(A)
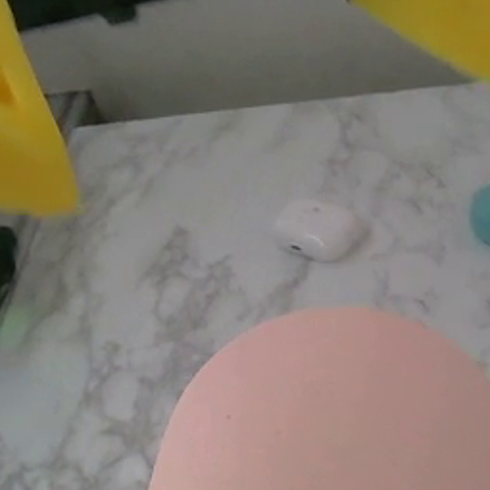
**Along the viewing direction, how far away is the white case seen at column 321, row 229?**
~0.505 m

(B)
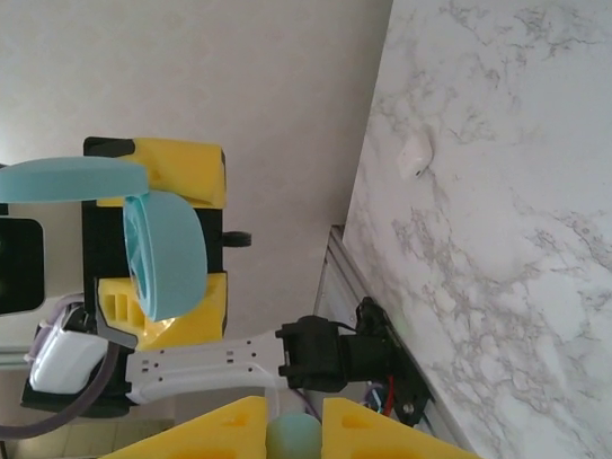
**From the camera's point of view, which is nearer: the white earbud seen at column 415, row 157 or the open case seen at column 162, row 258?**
The open case

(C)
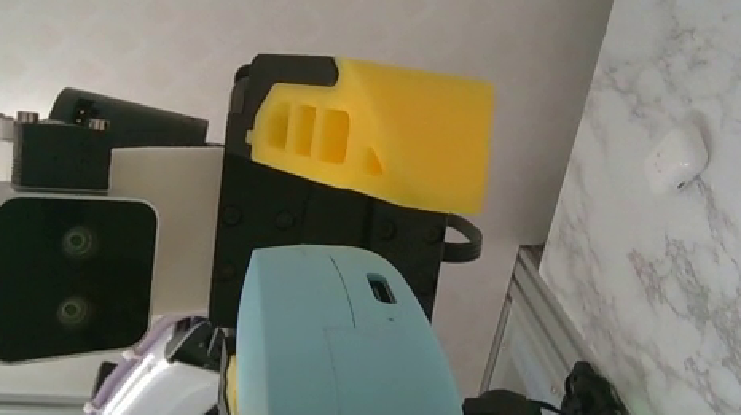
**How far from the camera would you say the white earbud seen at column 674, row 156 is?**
~0.476 m

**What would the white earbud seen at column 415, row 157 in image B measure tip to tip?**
~0.057 m

